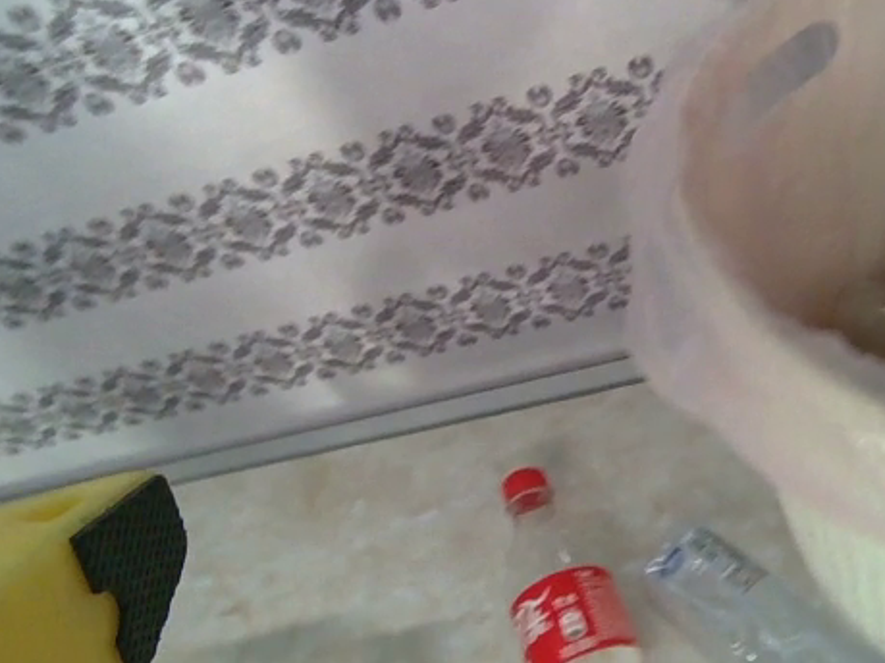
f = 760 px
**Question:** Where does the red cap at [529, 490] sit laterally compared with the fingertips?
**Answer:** 11 millimeters to the left.

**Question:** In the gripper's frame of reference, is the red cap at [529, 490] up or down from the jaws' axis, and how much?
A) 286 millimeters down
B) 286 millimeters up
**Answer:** A) 286 millimeters down

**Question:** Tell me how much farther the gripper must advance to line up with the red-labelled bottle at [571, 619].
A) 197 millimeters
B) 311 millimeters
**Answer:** A) 197 millimeters

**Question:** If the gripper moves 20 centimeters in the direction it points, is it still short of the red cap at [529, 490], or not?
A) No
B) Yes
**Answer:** B) Yes

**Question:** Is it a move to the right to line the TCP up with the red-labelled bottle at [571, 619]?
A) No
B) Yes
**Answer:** B) Yes

